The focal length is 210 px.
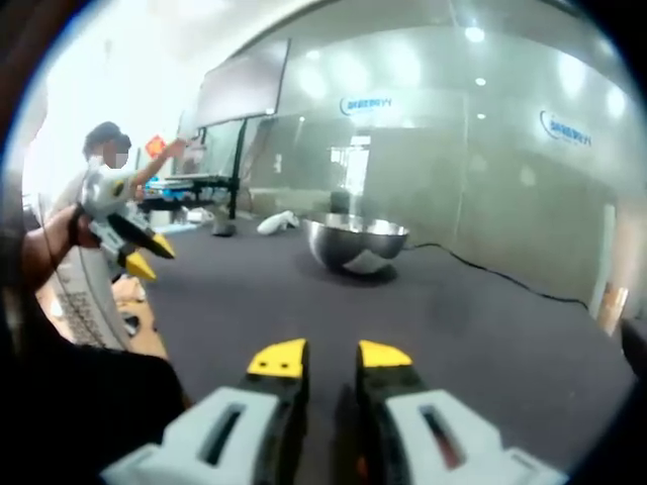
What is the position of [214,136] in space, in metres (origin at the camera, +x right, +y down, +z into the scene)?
(-0.785, -0.724, 1.135)

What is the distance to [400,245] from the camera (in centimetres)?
32.8

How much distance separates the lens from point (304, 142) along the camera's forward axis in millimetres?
947

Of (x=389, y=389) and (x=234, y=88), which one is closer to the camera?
(x=389, y=389)

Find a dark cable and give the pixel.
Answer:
(506, 278)

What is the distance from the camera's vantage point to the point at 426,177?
658mm

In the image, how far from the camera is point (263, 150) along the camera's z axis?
1137mm

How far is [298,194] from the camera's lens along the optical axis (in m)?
1.015

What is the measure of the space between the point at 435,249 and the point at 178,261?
2.440ft

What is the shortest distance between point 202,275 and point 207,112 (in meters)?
1.004

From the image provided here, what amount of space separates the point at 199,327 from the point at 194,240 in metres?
0.338

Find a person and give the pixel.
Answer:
(111, 147)

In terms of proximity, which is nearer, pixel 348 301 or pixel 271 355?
pixel 271 355

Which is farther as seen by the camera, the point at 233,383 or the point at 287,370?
the point at 233,383

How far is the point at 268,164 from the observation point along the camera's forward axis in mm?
1124

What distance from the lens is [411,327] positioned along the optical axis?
0.759 feet

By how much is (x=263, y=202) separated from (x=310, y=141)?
46.0 cm

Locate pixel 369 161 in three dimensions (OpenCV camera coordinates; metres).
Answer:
(0.148, -0.327, 0.779)

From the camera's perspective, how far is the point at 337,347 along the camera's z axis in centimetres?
18.8
